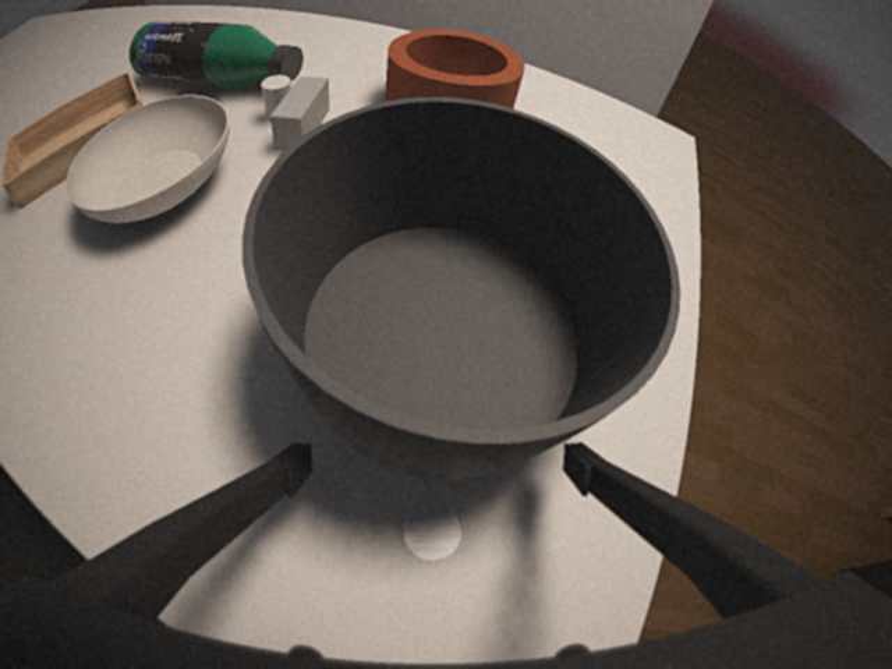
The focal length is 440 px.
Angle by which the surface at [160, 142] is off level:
35 degrees
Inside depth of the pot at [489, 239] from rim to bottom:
8 centimetres
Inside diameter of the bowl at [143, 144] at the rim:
12 centimetres
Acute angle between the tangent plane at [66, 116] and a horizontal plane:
90 degrees
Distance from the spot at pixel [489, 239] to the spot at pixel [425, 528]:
16 centimetres
